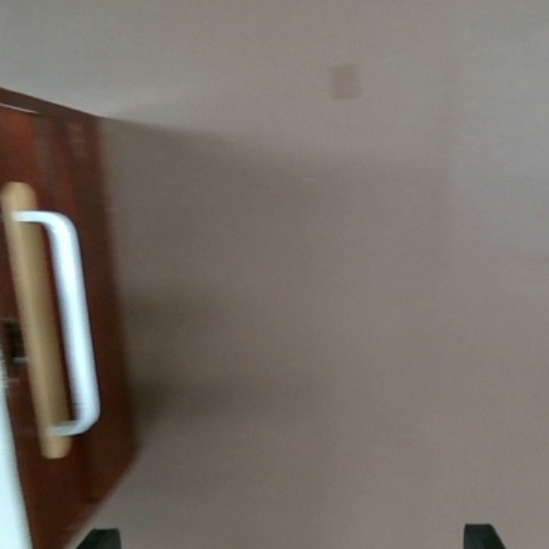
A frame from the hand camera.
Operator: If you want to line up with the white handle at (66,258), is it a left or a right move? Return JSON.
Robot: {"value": "left"}
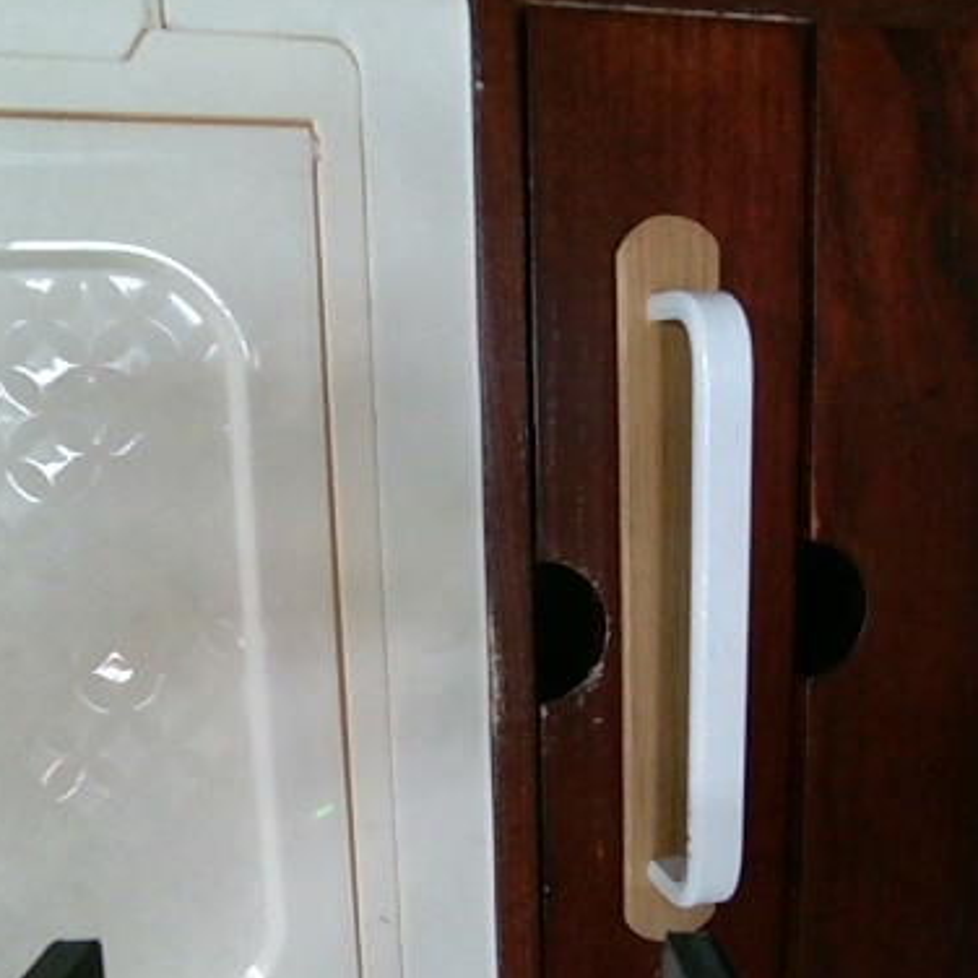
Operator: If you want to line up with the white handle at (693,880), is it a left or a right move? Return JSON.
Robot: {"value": "right"}
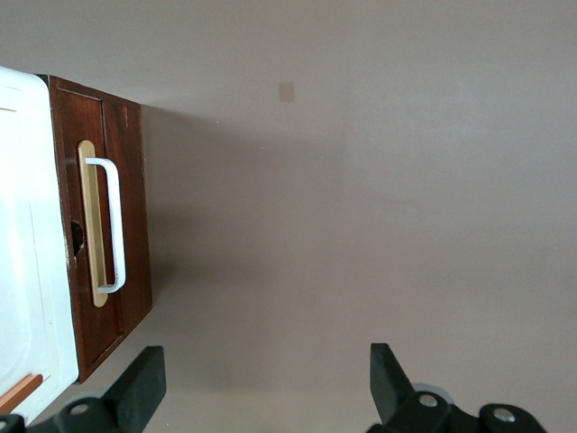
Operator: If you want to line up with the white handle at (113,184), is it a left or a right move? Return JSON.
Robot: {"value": "left"}
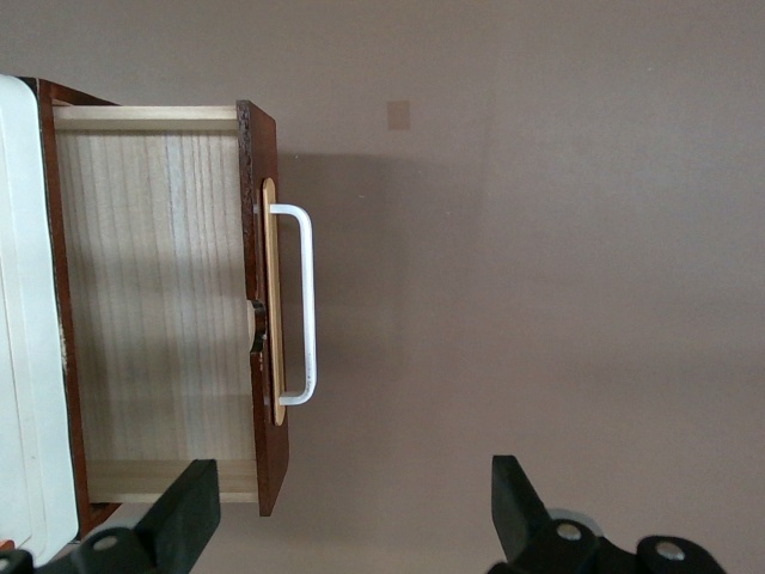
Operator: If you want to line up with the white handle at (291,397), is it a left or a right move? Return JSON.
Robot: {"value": "left"}
